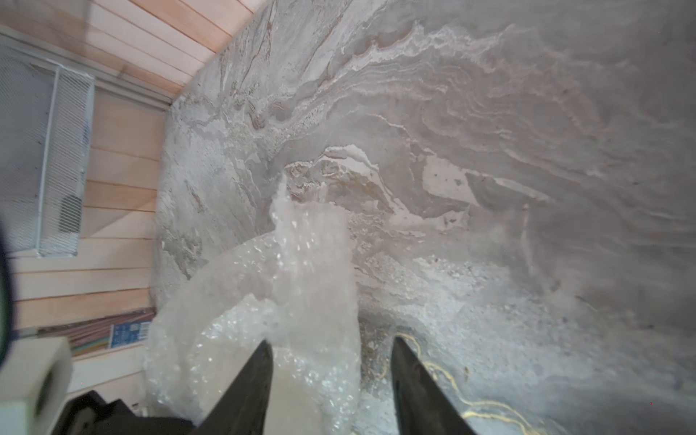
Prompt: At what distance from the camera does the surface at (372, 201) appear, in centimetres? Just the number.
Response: 17.4

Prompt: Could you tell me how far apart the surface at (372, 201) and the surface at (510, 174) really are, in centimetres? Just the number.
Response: 8.1

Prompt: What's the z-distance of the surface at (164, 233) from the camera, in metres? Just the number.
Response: 0.540

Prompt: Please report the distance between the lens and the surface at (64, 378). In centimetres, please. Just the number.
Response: 11.5

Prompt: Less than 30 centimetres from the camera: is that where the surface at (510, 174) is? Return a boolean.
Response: true

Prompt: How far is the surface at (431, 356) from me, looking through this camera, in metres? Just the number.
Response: 0.139

